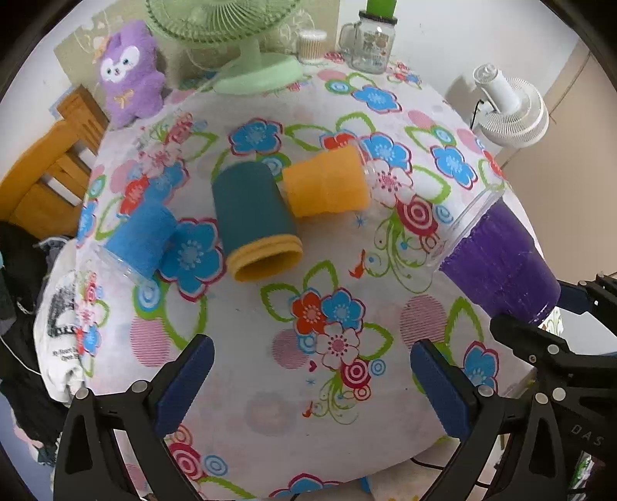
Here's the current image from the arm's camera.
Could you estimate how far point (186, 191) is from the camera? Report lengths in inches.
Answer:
10in
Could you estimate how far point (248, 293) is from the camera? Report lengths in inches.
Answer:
9in
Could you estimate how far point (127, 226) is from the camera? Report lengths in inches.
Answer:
7in
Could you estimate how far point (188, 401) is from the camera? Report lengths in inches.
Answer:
3in
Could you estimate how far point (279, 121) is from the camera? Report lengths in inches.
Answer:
12in
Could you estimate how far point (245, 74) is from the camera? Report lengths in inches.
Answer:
12in
